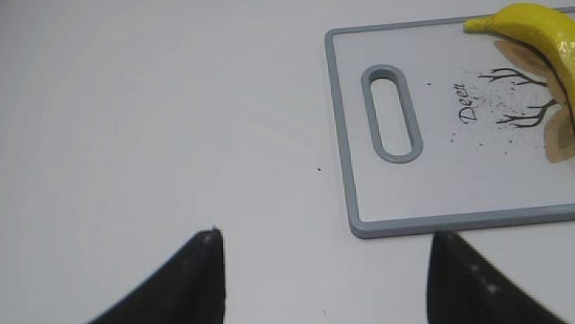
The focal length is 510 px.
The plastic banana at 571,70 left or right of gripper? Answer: Right.
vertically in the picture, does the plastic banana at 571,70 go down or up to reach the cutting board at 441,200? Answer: Down.
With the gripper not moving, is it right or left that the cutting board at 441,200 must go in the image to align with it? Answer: Left.
